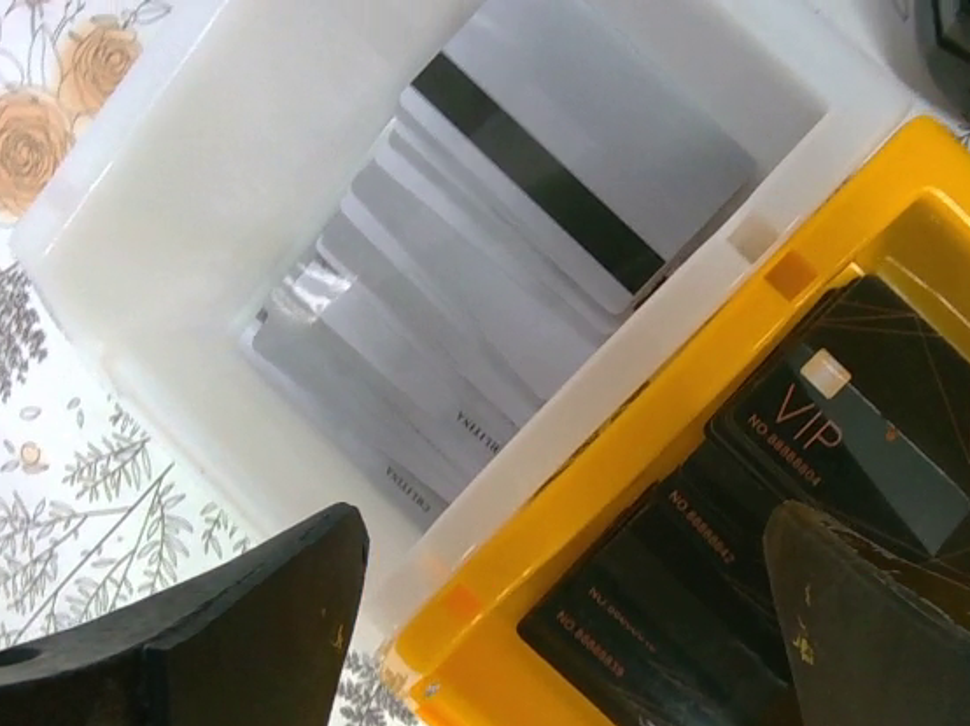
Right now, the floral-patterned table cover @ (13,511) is 0.225 m from the gripper tips.
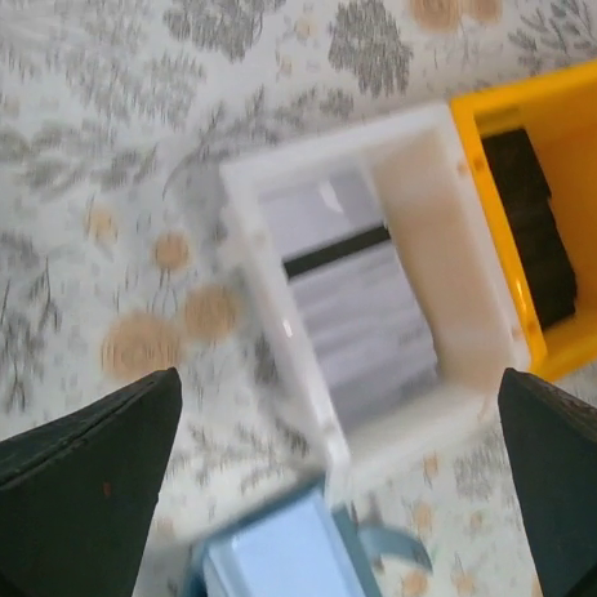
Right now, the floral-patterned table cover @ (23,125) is 0.230 m from the gripper tips.
